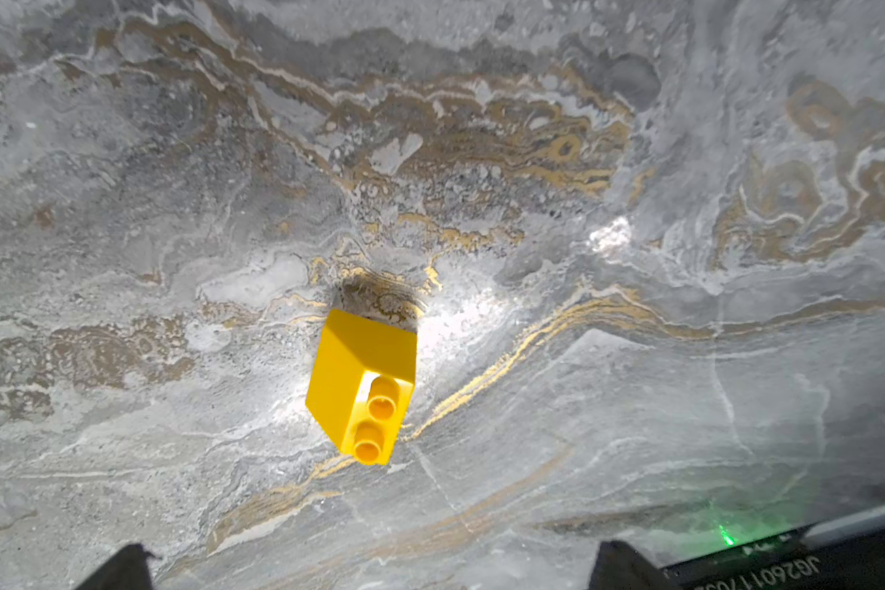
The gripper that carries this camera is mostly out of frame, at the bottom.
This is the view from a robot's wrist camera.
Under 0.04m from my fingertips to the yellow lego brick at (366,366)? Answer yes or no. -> no
